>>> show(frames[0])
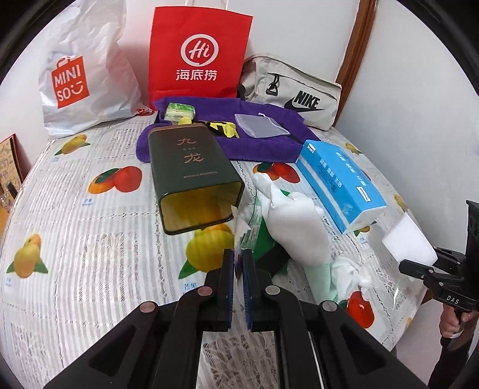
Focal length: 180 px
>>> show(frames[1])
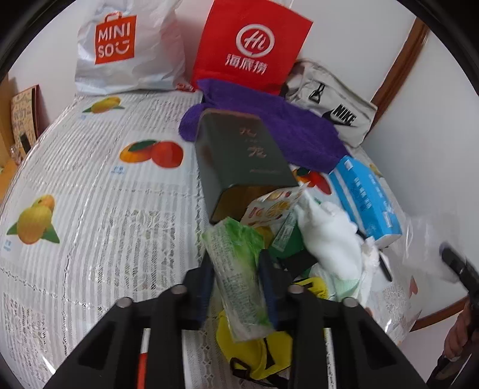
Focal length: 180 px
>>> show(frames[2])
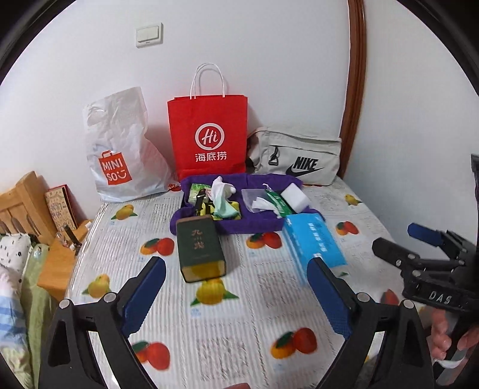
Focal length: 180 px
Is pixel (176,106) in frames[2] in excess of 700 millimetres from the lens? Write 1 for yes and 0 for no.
0
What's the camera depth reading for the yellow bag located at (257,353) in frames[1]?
102 millimetres
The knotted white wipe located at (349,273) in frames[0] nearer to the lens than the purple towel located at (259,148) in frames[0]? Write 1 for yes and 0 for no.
1
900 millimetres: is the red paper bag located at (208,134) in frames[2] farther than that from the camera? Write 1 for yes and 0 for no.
0
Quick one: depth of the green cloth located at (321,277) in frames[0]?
152 millimetres
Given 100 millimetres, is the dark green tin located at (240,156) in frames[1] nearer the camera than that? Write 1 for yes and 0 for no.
0
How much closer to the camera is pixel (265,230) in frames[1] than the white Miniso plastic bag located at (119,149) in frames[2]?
181 millimetres
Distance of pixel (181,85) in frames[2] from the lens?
483 millimetres
